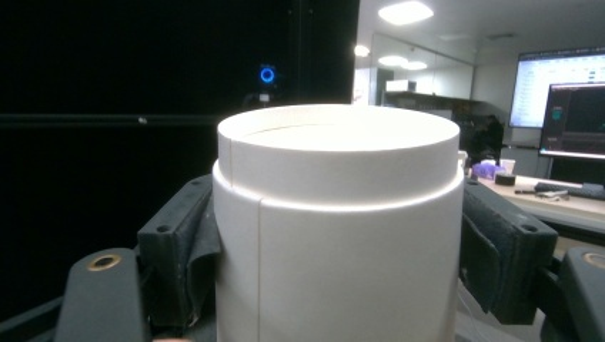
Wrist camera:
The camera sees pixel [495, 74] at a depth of 399.0 centimetres.
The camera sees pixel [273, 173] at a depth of 6.0 centimetres.
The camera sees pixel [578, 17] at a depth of 346.5 centimetres.
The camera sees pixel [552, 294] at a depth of 6.4 centimetres.
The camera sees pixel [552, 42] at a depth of 363.0 centimetres.
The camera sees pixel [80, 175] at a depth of 98.3 centimetres.
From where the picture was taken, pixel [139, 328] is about 4.8 centimetres away.
